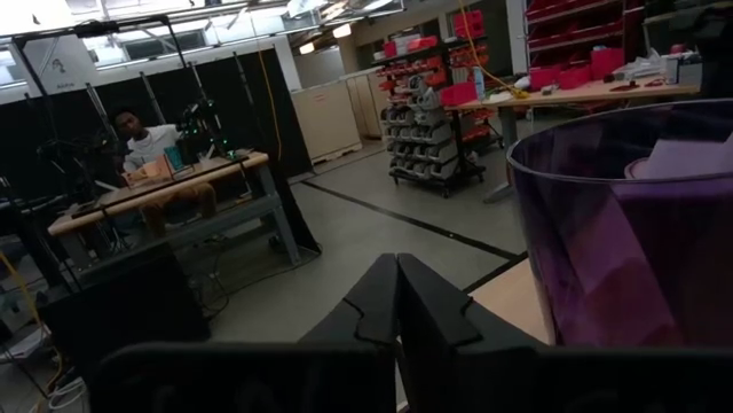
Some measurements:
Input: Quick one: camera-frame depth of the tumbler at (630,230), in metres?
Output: About 0.095 m
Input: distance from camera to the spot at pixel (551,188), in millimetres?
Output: About 106 mm
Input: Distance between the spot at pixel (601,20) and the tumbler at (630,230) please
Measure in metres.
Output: About 4.045 m
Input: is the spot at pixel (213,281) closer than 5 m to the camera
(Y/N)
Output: Y
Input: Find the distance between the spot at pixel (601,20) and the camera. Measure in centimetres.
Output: About 321.0 cm
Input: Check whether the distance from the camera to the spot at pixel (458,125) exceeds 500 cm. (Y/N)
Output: N
